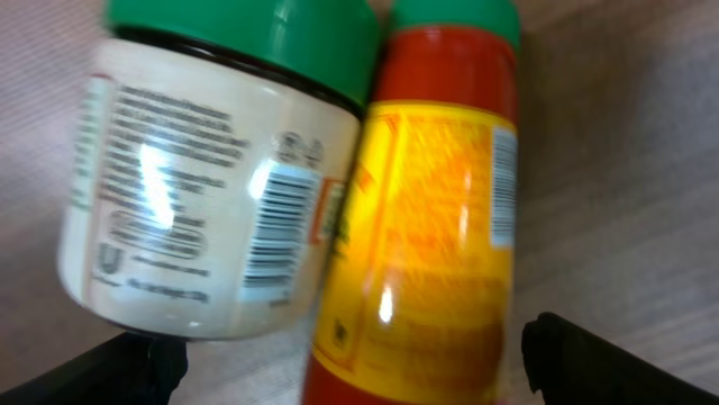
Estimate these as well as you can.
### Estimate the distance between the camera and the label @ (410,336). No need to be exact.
That's 9 cm.

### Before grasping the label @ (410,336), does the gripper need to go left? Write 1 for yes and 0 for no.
0

